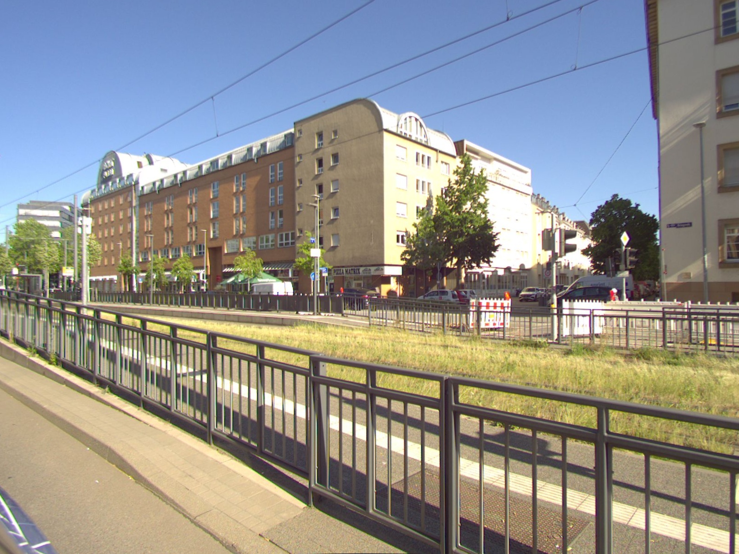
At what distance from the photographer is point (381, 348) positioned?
10.4 metres

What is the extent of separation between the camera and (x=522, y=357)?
31.3ft

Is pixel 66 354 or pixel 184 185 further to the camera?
pixel 184 185

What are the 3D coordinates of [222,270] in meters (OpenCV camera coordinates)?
(-21.01, -0.94, 65.63)

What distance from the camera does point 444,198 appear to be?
4601 cm

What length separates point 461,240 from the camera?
4244 cm

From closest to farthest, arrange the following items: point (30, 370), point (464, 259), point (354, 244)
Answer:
point (30, 370)
point (464, 259)
point (354, 244)

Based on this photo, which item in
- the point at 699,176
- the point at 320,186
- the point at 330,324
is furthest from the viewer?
the point at 320,186

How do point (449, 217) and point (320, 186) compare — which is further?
point (320, 186)

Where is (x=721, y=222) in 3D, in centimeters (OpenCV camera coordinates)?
(1502, -225, 1971)

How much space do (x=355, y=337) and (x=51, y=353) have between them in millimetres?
8147

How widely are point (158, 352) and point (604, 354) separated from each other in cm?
887

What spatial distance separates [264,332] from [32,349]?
736 centimetres

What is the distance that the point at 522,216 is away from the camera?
68.9m

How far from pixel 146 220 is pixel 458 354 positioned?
81.8 metres

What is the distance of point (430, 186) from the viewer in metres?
48.8

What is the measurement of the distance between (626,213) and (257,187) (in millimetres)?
44232

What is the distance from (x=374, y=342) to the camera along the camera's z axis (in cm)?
1223

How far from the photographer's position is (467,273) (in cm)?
5702

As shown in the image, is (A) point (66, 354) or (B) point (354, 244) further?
(B) point (354, 244)

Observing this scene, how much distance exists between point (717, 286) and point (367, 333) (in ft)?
52.6

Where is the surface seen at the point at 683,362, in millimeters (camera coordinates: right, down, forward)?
(5810, 1537, 8533)

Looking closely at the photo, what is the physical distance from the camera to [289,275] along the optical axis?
52.2 meters
